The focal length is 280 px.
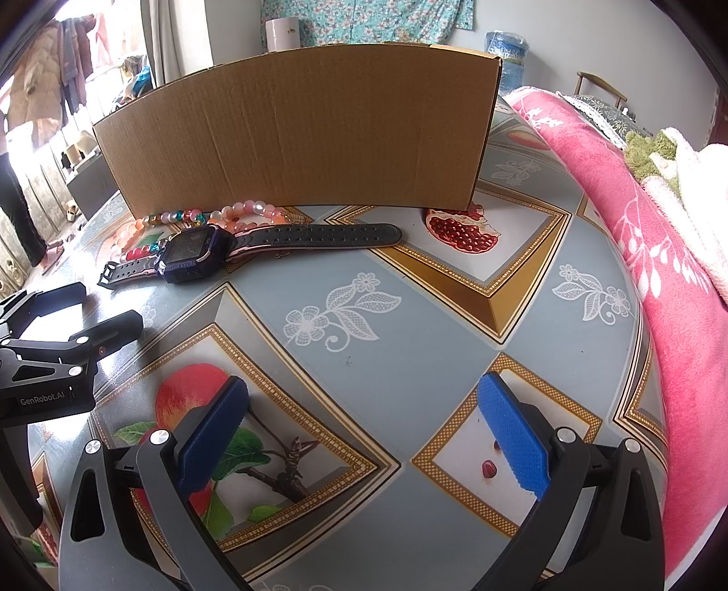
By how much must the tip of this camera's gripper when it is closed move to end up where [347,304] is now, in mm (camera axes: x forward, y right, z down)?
(9, -8, -34)

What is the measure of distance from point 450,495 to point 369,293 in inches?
4.01

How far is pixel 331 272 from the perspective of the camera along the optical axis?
151 millimetres

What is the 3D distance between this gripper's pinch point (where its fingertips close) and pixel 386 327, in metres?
0.026

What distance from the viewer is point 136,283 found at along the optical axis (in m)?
0.154

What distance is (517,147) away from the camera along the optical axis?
24.4cm

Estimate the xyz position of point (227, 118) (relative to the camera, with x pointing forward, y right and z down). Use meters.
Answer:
(0.133, -0.084, -0.113)

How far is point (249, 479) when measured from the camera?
8.7 cm

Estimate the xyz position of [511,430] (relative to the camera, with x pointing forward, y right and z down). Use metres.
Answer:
(0.075, 0.050, 0.043)

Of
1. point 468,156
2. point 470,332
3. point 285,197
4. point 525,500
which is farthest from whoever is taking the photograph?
point 285,197

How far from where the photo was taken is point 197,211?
0.617 feet

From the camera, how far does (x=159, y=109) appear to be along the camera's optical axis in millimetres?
115

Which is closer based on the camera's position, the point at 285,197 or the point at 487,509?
the point at 487,509

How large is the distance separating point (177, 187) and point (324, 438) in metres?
0.208

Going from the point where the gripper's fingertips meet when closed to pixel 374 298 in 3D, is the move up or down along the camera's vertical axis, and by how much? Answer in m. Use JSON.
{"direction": "up", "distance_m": 0.037}

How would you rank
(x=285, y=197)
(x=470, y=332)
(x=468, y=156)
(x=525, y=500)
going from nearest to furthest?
(x=525, y=500) → (x=470, y=332) → (x=468, y=156) → (x=285, y=197)

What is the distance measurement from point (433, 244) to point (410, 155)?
2.34 inches

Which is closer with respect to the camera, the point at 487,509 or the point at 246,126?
the point at 487,509

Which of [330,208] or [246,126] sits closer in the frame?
[246,126]

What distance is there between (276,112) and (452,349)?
16.3 centimetres

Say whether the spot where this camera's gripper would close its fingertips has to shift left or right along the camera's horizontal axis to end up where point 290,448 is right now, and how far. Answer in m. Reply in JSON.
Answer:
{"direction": "left", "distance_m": 0.029}

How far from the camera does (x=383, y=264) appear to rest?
0.153 m

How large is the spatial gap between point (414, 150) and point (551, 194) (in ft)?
0.456

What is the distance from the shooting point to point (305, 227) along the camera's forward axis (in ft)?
0.540

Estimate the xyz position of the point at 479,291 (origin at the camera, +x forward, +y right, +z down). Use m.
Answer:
(0.140, 0.063, -0.004)

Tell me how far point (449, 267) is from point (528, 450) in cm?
10.8

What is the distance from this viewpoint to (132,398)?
10.5cm
